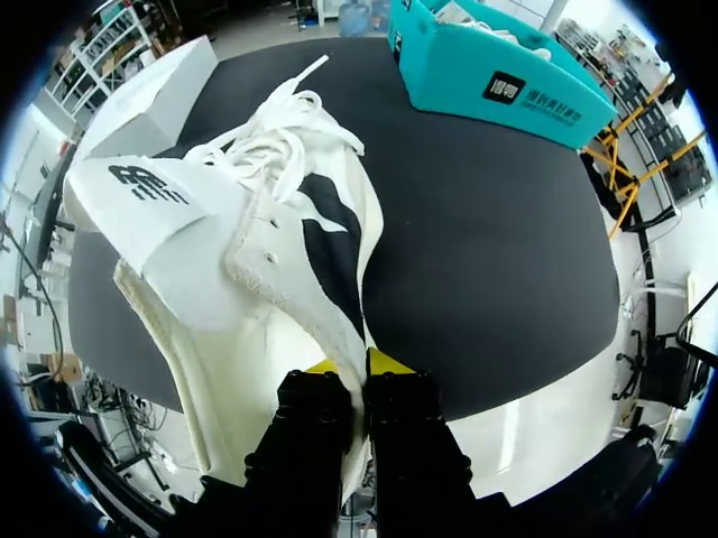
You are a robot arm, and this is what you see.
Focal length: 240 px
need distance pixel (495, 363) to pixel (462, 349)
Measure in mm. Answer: about 51 millimetres
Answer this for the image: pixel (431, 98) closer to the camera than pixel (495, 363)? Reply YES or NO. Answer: NO
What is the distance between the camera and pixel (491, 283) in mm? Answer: about 246 millimetres
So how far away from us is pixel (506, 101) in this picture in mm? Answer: about 242 millimetres
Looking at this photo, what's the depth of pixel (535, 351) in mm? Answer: about 231 millimetres
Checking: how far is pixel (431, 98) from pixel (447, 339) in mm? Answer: about 317 millimetres
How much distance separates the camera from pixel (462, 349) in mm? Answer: about 231 millimetres
